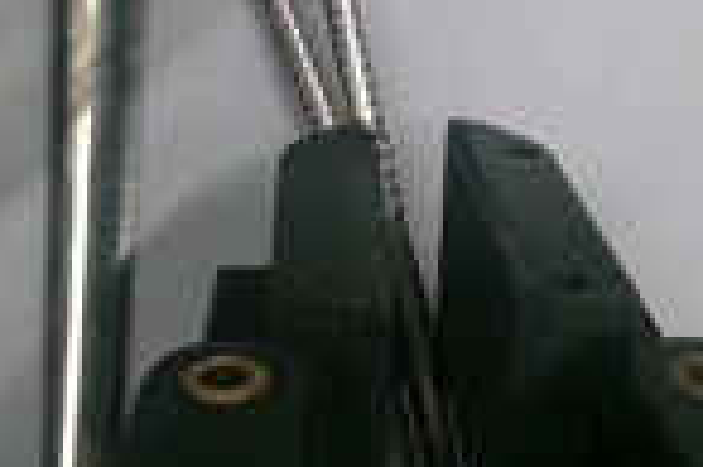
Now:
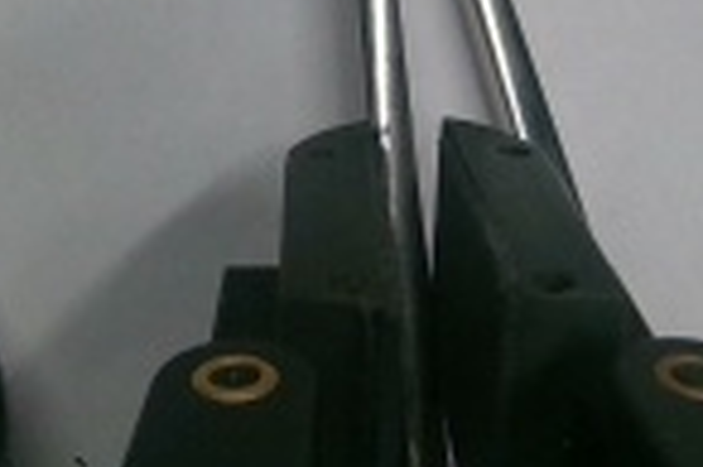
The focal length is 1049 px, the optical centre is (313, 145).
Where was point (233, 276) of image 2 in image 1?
on the gripper
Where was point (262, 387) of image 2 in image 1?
on the gripper
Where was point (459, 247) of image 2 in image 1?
on the gripper
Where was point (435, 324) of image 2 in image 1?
on the gripper
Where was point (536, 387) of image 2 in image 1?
on the gripper
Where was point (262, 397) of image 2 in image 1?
on the gripper
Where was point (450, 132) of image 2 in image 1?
on the gripper
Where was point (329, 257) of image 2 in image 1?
on the gripper
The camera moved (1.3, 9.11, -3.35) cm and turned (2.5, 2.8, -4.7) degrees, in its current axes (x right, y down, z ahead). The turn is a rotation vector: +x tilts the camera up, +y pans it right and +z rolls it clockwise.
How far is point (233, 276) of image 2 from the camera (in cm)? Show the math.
In image 1: it moves with the camera, so can't triangulate
Estimated depth ≈ 8.7 cm
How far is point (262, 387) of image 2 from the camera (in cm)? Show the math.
In image 1: it moves with the camera, so can't triangulate
Estimated depth ≈ 6.8 cm
